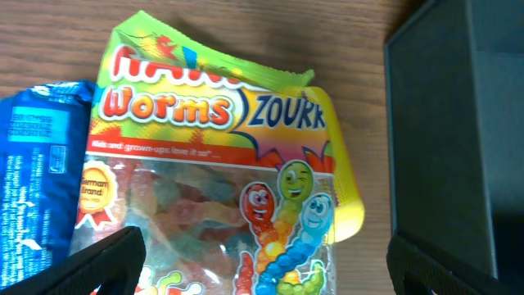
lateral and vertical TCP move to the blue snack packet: left: 11cm / up: 3cm
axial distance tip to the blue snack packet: 5cm
